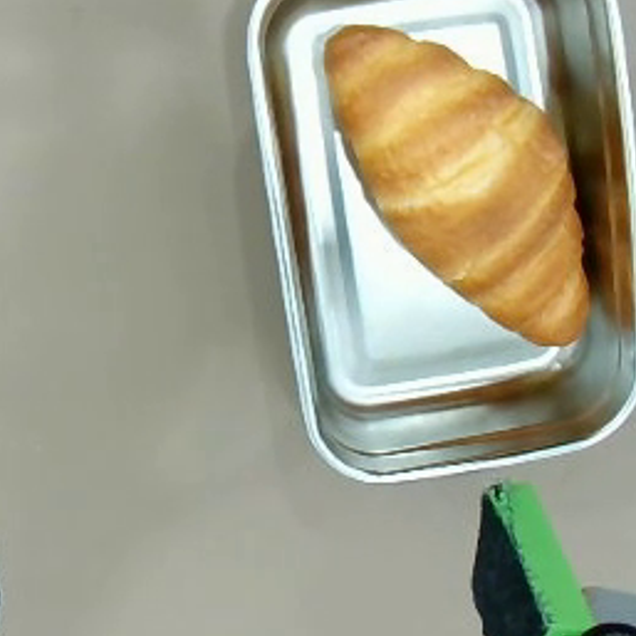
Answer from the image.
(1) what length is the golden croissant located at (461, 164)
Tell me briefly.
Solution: Looks like 0.118 m.
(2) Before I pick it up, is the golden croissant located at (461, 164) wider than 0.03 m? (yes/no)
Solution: yes
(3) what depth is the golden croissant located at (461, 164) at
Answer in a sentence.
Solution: The golden croissant located at (461, 164) sits about 0.293 m away.
